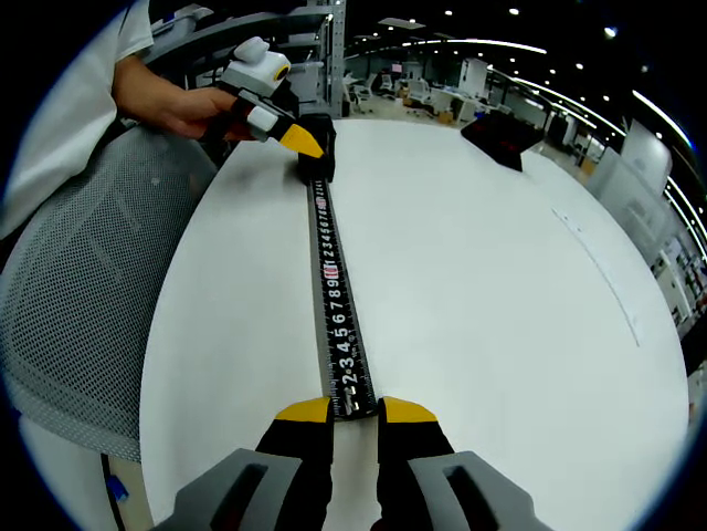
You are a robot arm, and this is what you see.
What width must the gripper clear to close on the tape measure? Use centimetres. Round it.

approx. 3 cm

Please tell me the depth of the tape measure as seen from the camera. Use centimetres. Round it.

approx. 14 cm

